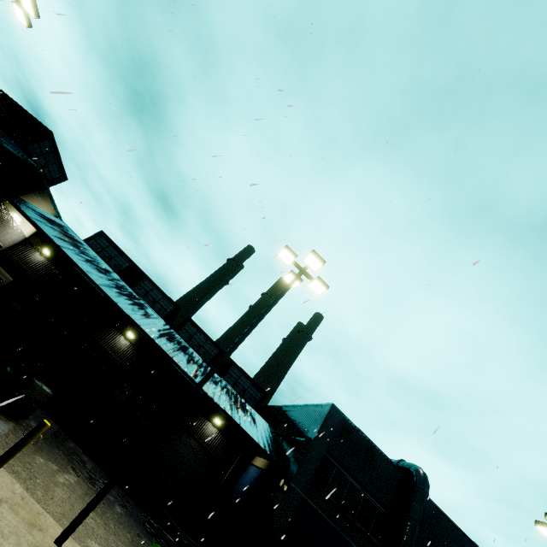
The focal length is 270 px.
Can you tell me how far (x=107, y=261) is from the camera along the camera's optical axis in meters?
26.0

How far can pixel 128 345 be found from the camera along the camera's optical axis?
2102cm

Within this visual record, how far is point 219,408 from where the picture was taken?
16.1 meters

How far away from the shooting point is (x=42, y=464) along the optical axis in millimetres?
8469

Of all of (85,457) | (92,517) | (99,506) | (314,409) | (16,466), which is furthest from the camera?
(314,409)

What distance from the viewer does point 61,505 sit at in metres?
7.40

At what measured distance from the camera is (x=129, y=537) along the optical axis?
9.33 m

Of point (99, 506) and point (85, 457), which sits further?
point (85, 457)

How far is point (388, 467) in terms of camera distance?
17531mm

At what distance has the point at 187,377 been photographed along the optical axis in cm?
1616

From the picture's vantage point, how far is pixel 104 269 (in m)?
20.9

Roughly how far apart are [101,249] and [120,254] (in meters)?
1.65

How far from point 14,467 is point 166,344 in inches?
424

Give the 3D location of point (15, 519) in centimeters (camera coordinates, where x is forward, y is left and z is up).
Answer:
(525, 495, -472)

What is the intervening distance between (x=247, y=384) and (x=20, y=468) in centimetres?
2035

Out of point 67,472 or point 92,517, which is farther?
point 67,472

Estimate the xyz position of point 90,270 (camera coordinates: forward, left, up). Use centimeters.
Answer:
(1755, 1176, 19)

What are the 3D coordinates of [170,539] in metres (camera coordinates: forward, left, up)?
(11.53, 4.34, -11.22)

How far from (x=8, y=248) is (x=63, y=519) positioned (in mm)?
21522

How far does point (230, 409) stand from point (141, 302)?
436 inches

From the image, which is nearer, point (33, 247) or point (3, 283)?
point (3, 283)

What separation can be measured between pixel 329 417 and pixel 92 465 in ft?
41.5

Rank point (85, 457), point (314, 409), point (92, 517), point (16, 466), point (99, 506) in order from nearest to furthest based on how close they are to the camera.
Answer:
point (16, 466), point (92, 517), point (99, 506), point (85, 457), point (314, 409)
